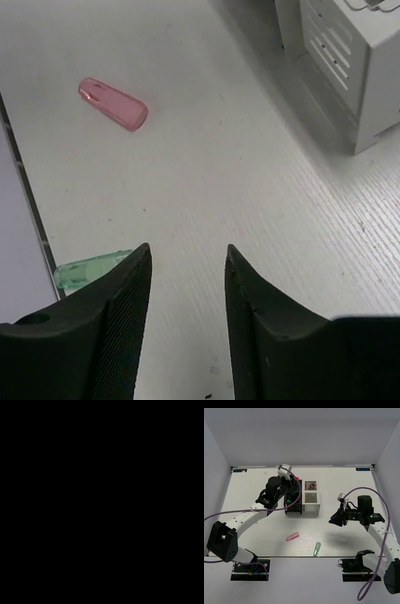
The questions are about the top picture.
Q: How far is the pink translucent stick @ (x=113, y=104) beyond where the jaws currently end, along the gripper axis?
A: Approx. 22.2 cm.
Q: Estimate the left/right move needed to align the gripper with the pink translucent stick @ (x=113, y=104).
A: 8.1 cm to the left.
